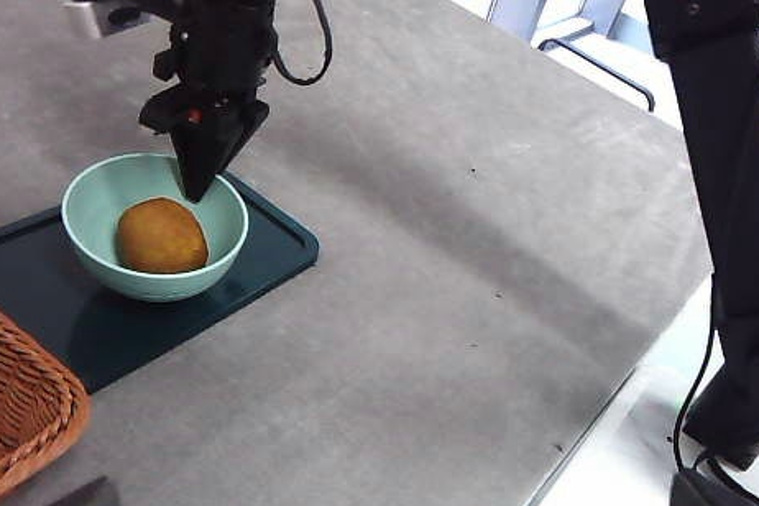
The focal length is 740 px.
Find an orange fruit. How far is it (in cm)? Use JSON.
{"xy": [161, 237], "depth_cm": 52.5}
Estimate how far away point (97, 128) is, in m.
0.68
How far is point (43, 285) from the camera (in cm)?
53.3
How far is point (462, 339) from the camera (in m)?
0.61
